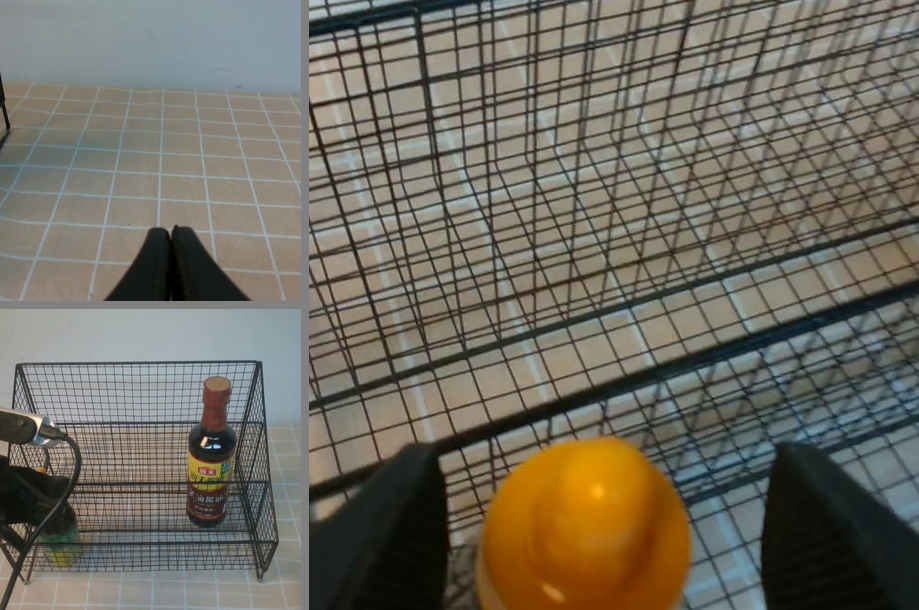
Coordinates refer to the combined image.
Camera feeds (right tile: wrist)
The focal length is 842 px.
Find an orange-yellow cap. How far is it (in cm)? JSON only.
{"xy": [585, 529], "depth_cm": 10.4}
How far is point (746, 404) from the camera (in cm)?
34.8
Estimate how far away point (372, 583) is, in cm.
8.2
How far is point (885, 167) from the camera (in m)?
0.424
